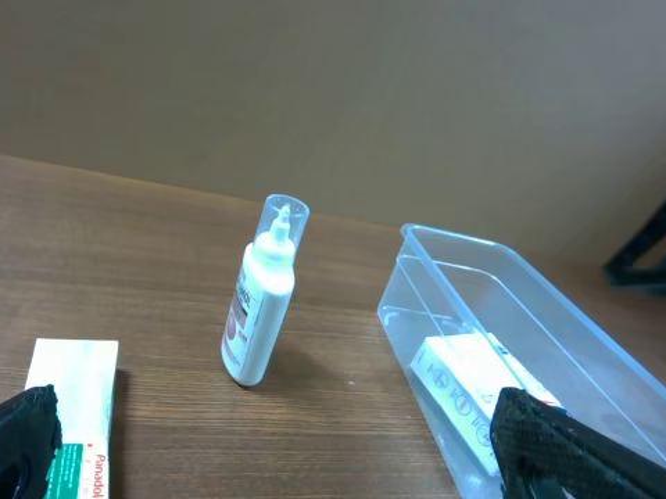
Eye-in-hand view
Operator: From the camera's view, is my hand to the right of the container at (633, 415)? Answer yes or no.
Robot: no
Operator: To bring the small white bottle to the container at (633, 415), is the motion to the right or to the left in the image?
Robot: right
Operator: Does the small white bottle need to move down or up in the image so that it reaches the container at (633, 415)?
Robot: down
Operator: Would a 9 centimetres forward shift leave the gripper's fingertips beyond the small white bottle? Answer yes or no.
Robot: no
